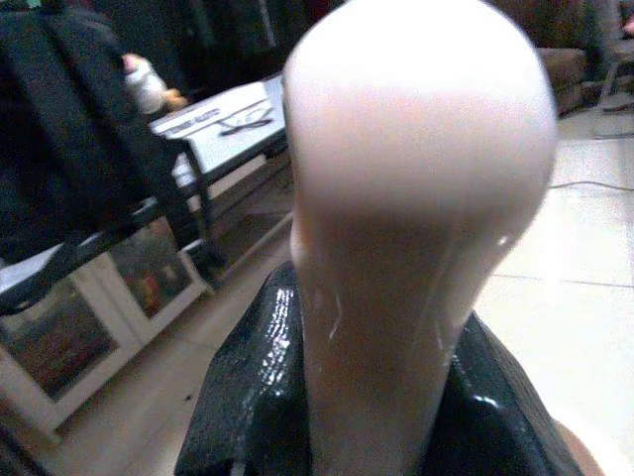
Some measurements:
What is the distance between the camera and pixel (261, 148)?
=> roughly 76.1 cm
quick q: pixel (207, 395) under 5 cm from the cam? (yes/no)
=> no
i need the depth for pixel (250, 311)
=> roughly 7.4 cm
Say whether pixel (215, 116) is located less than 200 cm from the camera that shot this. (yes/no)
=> yes
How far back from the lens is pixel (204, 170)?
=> roughly 68.2 cm
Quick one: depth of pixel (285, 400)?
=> roughly 5.4 cm
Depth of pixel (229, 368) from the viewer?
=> roughly 6.3 cm
